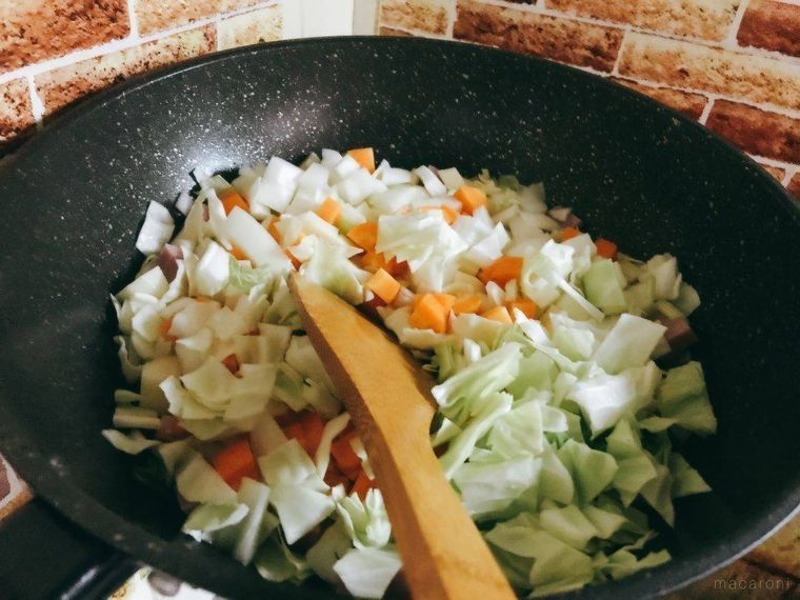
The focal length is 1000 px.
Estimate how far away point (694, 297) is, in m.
0.343
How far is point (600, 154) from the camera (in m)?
0.372
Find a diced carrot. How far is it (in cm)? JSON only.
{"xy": [236, 463], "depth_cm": 29.4}
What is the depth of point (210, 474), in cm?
28.9
